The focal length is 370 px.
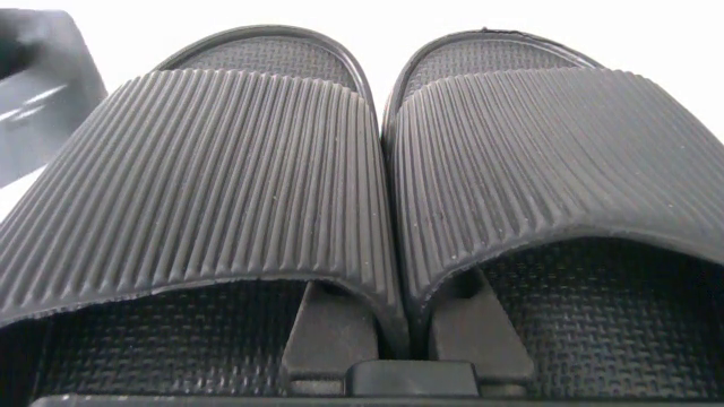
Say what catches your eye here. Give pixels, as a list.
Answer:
- black slippers [226,182]

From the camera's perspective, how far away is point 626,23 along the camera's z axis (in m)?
0.307

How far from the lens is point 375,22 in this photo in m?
0.371

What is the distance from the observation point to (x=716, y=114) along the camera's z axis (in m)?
0.261

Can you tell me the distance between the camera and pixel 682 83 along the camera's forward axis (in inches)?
10.91

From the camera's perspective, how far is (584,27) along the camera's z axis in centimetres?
31.4

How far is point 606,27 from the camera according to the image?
0.309m

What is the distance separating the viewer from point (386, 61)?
0.390 m
